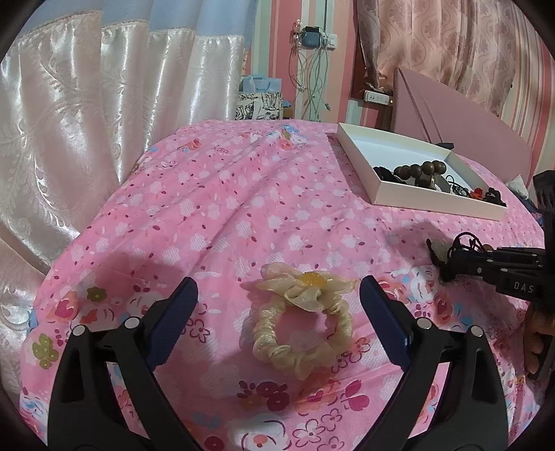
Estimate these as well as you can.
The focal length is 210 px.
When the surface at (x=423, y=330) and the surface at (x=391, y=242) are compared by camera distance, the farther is the surface at (x=391, y=242).
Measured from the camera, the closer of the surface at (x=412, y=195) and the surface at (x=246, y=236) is the surface at (x=246, y=236).
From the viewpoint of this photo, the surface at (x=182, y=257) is 16.2 centimeters away.
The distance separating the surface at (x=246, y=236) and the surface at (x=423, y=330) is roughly 14.4 centimeters.
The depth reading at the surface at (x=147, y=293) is 13.4 centimeters.
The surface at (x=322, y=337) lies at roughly 12.4 centimeters from the camera.
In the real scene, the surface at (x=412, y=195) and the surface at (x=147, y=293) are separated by 29.6 centimeters, point to point.
